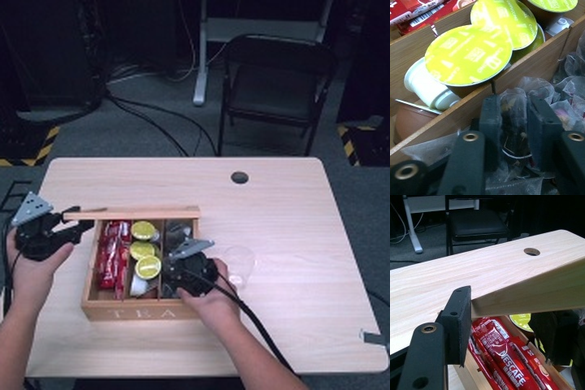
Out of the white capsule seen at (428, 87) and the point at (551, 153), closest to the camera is the point at (551, 153).
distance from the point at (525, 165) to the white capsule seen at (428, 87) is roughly 0.085 m
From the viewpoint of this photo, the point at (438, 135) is 0.094 m away.
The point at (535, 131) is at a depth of 0.076 m.
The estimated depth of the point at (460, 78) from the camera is 0.094 m.
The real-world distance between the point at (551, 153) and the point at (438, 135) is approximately 0.057 m.
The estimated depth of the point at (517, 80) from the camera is 0.117 m.
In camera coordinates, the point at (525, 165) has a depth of 0.089 m.
